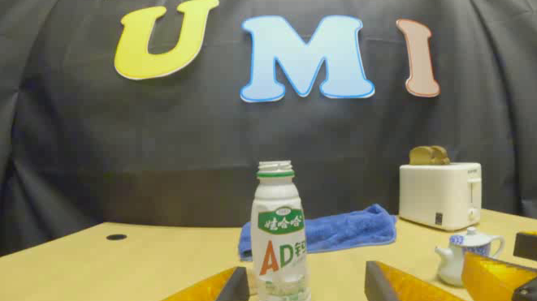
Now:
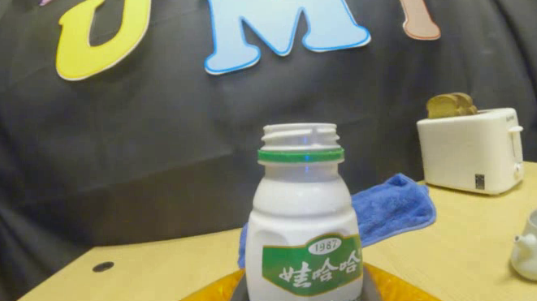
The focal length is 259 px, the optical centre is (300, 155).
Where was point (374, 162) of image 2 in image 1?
[360, 193]
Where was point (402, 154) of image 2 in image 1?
[385, 191]
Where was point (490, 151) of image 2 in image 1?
[450, 195]
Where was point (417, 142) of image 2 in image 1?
[398, 182]
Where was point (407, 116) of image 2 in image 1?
[394, 160]
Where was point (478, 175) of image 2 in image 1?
[438, 213]
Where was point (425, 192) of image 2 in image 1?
[392, 221]
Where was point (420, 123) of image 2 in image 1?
[402, 167]
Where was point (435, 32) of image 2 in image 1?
[433, 90]
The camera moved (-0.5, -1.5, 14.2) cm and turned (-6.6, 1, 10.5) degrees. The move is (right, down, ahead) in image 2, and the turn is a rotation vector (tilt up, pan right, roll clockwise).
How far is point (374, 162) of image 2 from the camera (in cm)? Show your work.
In image 1: (360, 193)
Lens distortion: too large to triangulate
Depth: about 55.6 cm
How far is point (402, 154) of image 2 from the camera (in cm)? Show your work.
In image 1: (385, 191)
Lens distortion: too large to triangulate
Depth: about 56.2 cm
